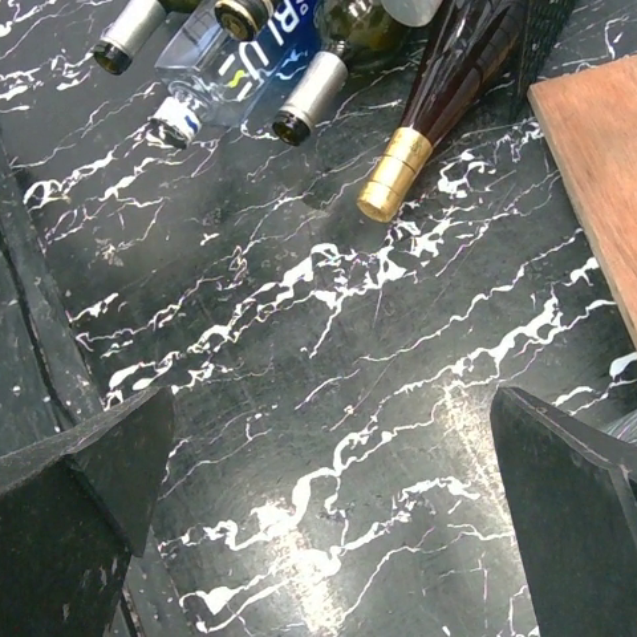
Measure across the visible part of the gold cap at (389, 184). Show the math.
Physical size ≈ 6.8 cm
Opposite edges: (371, 216), (419, 132)
Size in the image = sqrt((419 - 371)^2 + (216 - 132)^2) = 97 px
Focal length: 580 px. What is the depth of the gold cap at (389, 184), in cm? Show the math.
Depth = focal length * physical size / size in the image = 580 * 6.8 / 97 = 40.7 cm
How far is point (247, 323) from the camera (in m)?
0.441
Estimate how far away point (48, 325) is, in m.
0.472
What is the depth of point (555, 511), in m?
0.107
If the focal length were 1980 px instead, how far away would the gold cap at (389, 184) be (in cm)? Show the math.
Depth = focal length * physical size / size in the image = 1980 * 6.8 / 97 = 138.8 cm
